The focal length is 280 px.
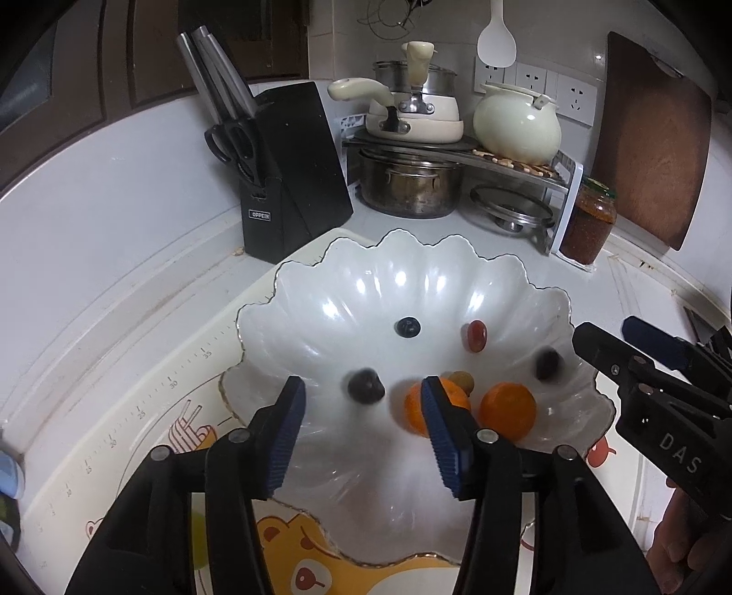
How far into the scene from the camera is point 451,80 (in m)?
0.339

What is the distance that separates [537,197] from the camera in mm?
475

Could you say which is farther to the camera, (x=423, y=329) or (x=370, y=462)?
(x=423, y=329)

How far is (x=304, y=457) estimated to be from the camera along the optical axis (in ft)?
0.548

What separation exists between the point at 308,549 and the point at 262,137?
36.3cm

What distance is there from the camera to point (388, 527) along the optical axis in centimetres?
12.3

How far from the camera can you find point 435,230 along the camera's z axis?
1.462 ft

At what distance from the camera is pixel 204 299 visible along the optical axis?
1.054 feet

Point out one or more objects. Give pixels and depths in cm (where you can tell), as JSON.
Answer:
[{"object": "blueberry", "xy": [408, 327], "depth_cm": 25.9}, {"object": "dark round fruit", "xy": [364, 387], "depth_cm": 21.9}, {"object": "black knife block", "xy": [293, 174], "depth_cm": 30.0}, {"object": "small brown fruit", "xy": [461, 380]}, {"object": "white scalloped bowl", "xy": [320, 293], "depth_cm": 25.8}, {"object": "red fruit", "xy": [477, 335], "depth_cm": 24.7}]

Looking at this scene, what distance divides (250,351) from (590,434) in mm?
248

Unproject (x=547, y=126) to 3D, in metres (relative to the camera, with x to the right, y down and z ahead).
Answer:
(0.291, -0.291, 0.298)

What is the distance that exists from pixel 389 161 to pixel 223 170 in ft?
0.854

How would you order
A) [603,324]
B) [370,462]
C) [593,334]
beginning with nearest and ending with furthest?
[593,334] < [370,462] < [603,324]

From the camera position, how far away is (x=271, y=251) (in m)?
0.359

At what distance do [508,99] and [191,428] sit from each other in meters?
0.578

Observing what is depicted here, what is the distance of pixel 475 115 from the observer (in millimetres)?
362

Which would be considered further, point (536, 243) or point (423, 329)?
point (536, 243)

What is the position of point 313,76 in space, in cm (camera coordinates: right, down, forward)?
(-10.2, -48.1, 42.2)
